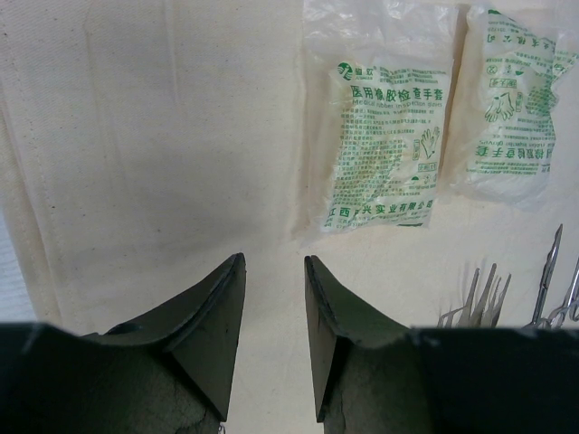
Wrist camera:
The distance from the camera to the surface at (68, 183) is 14.1 centimeters.
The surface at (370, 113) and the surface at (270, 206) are 6.7 centimeters apart.
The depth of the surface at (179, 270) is 17.4 centimeters.
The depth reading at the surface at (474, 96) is 20.1 centimeters.
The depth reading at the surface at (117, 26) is 13.2 centimeters.
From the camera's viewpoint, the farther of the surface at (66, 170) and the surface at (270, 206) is the surface at (270, 206).
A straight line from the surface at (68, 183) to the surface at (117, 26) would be 6.3 centimeters long.
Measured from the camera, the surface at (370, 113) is 17.2 centimeters away.
